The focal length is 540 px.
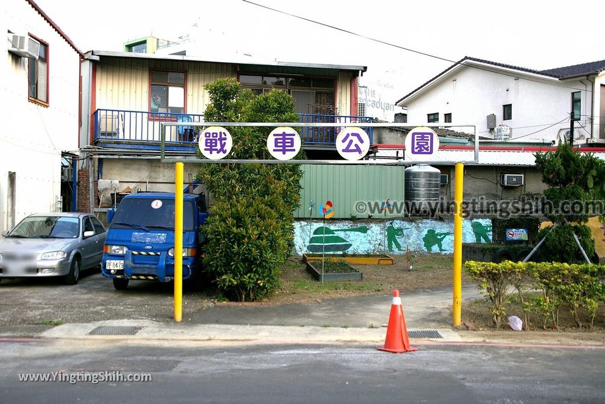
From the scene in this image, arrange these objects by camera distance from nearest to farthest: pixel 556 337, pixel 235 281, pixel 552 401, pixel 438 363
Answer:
pixel 552 401, pixel 438 363, pixel 556 337, pixel 235 281

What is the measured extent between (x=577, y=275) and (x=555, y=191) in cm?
364

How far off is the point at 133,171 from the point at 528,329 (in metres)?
13.1

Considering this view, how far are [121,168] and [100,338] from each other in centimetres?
1049

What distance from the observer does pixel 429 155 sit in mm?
9914

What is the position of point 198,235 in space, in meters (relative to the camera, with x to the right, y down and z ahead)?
(-2.20, 0.71, 11.49)

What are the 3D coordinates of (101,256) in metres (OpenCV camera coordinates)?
(-5.22, 1.42, 14.19)

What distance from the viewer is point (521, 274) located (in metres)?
8.95

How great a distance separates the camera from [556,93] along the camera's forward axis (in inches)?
1148

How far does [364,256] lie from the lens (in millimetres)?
16344

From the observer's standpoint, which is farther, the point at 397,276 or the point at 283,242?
the point at 397,276

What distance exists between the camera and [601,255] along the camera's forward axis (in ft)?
57.1

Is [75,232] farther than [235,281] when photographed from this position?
Yes

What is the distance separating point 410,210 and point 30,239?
11358 mm

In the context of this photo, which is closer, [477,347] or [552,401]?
[552,401]

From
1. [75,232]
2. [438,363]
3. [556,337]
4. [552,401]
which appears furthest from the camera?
[75,232]

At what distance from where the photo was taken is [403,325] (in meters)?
7.63

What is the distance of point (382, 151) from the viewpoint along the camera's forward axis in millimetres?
21156

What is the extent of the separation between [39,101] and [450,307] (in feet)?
41.6

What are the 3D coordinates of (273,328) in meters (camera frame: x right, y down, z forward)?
(-0.46, 2.05, 8.81)

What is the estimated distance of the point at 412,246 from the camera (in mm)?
17781

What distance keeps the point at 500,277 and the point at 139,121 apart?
46.7 feet

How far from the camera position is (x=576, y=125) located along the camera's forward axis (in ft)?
93.1
